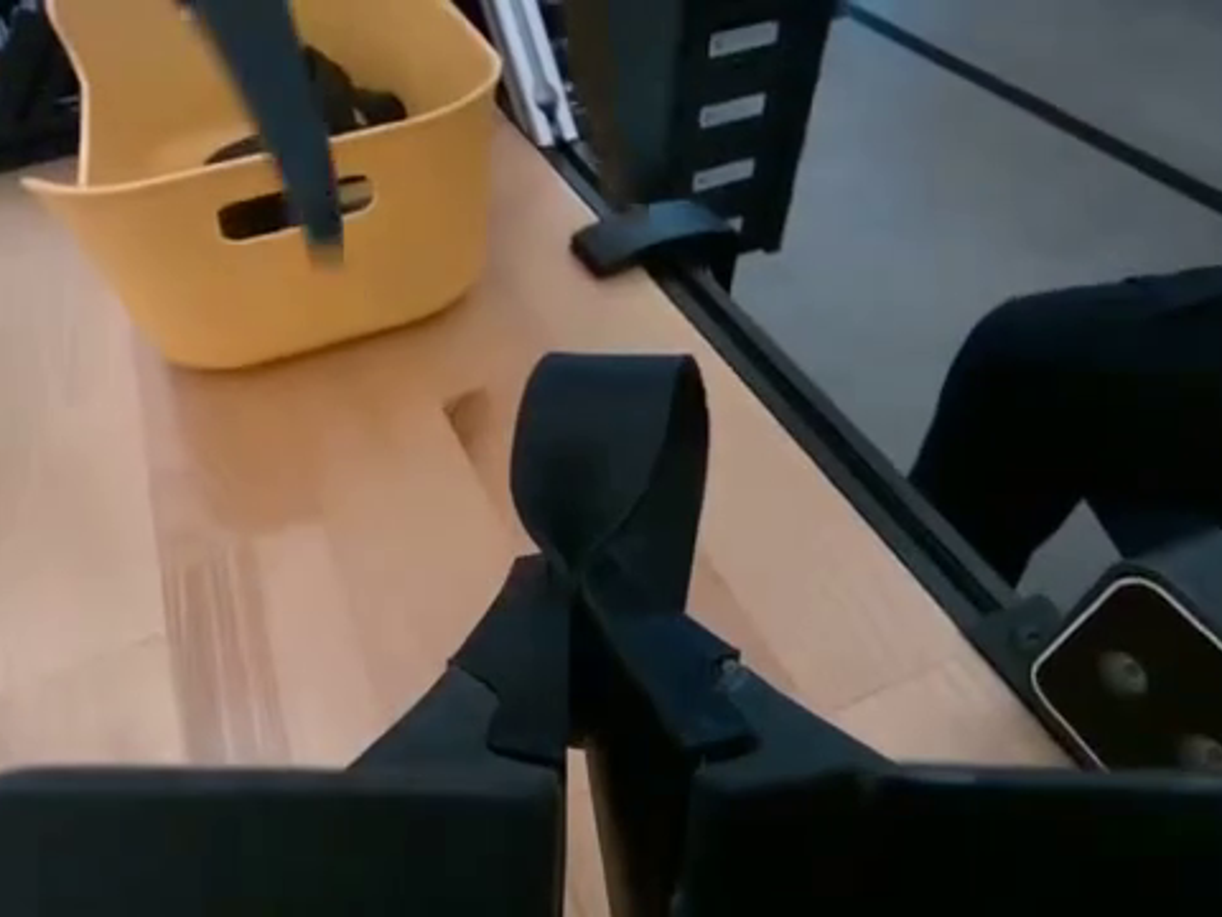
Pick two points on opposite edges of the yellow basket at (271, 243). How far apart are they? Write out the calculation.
True size ≈ 13.4 cm
Edges: (21, 185), (490, 185)
Size in pixels = 490 − 21 = 469 px
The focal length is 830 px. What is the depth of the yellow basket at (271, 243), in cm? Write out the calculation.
Depth = focal length × true size ÷ size in pixels = 830 × 13.4 ÷ 469 = 23.7 cm
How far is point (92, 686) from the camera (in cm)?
20.9
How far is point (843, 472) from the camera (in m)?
0.23
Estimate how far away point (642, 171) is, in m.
0.10
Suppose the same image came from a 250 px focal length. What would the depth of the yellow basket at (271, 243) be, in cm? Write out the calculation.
Depth = focal length × true size ÷ size in pixels = 250 × 13.4 ÷ 469 = 7.1 cm
